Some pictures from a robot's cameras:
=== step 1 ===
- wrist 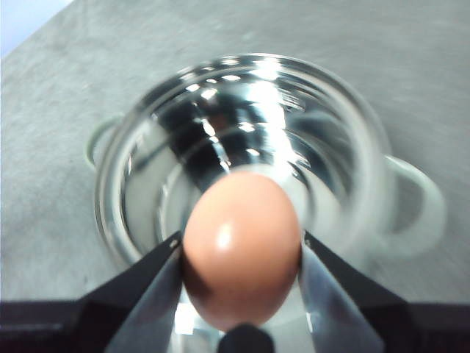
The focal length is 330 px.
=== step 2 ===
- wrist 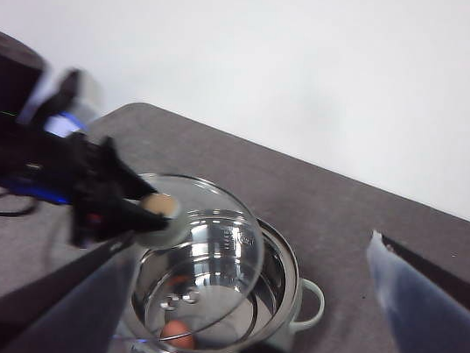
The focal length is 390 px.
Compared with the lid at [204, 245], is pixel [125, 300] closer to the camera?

Yes

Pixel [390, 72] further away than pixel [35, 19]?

No

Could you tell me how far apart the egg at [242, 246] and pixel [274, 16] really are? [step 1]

Approximately 551 mm

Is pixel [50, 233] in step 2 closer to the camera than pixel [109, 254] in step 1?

No

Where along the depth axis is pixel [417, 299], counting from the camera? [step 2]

Approximately 100 mm

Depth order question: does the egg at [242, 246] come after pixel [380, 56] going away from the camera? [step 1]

No

